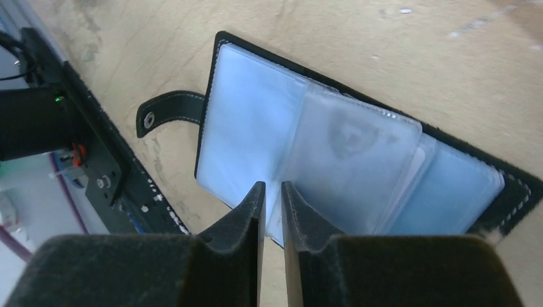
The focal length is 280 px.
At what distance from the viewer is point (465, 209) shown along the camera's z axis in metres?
0.105

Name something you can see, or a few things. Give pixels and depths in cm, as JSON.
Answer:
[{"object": "card holder", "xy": [250, 115], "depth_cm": 15.0}]

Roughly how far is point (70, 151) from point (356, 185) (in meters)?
0.299

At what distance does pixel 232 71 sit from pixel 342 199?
0.087m

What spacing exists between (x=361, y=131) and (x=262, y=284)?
0.451 ft

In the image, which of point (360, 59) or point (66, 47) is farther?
point (66, 47)

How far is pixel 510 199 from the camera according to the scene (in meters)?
0.098

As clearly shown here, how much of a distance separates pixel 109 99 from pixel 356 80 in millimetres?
227

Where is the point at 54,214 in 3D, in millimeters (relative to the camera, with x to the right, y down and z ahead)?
(-337, 86, 417)

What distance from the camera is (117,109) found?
9.67 inches

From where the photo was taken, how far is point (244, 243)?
69mm

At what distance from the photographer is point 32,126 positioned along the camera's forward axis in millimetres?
241

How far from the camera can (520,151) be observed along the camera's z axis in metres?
0.096

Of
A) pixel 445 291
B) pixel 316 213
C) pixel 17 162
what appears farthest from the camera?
pixel 17 162

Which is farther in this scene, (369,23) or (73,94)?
(73,94)

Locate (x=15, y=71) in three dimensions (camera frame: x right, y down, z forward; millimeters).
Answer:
(-304, -101, 321)

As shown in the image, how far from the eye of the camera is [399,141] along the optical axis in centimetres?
11.1

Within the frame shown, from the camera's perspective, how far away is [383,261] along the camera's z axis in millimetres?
32
